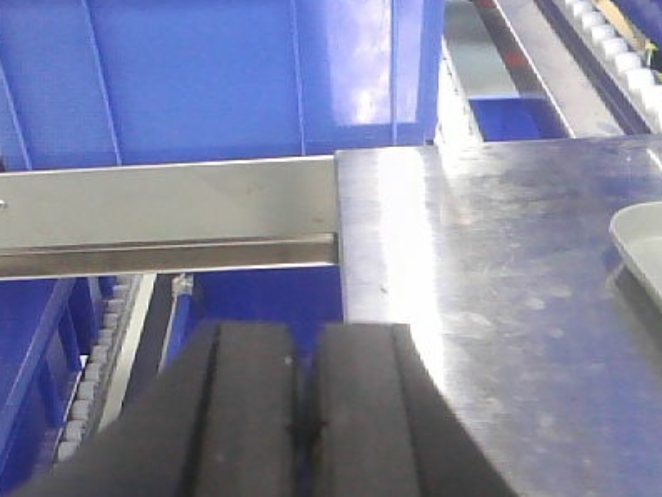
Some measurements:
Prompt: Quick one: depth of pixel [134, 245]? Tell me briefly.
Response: Pixel [134, 245] sits about 0.634 metres away.

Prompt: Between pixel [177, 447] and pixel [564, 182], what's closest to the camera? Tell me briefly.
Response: Pixel [177, 447].

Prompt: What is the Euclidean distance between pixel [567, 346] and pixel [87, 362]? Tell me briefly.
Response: Estimated: 1.004 metres.

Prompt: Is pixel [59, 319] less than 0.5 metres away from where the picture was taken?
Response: no

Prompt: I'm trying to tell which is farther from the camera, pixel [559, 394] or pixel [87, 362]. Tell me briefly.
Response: Pixel [87, 362] sits farther back.

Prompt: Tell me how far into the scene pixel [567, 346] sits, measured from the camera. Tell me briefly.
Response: 0.364 metres or so.

